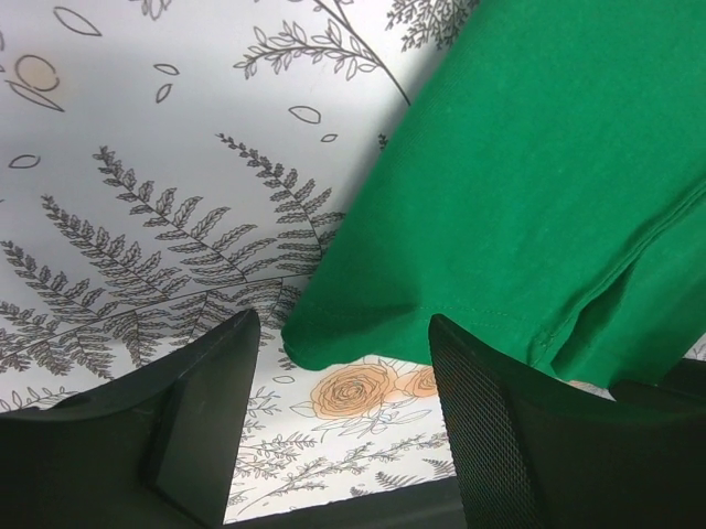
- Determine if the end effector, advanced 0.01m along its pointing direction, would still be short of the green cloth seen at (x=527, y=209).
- yes
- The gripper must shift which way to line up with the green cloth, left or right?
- right
